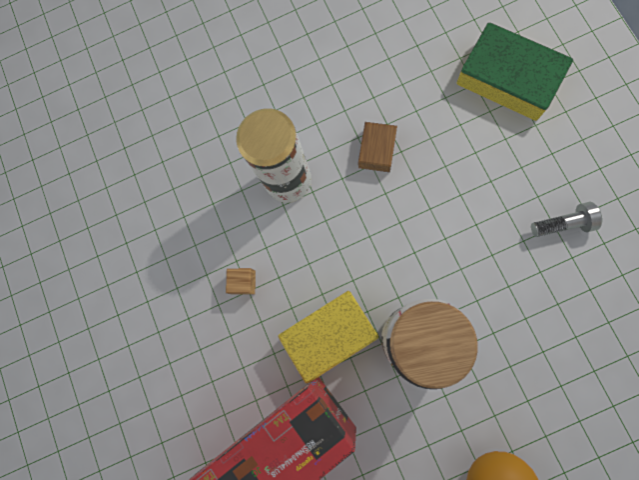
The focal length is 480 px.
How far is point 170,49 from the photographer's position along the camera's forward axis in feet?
1.926

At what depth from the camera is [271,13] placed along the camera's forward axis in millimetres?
583

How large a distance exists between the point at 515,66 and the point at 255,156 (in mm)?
304

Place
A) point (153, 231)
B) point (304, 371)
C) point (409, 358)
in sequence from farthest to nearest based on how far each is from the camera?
point (153, 231) → point (304, 371) → point (409, 358)

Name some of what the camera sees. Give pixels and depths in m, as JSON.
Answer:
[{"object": "bolt", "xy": [579, 218], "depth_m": 0.485}, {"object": "sponge", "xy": [327, 336], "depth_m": 0.470}, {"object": "jar", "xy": [430, 343], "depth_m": 0.373}, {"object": "cube", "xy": [241, 281], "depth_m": 0.501}]

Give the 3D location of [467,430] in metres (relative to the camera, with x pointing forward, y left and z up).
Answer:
(0.481, -0.149, -0.192)

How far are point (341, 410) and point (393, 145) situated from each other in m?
0.283

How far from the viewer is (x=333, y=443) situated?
0.398m

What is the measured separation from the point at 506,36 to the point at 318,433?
0.448 m

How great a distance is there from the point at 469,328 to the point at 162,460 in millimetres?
351

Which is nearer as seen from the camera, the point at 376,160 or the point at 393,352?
the point at 393,352

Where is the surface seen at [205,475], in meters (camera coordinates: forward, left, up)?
(0.403, 0.097, -0.199)

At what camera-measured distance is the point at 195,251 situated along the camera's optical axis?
1.768 feet

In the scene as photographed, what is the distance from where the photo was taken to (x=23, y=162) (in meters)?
0.578

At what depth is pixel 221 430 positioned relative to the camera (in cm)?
50.2

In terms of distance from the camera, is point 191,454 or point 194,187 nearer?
point 191,454

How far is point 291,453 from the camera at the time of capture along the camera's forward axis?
400 millimetres

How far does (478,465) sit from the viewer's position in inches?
17.30
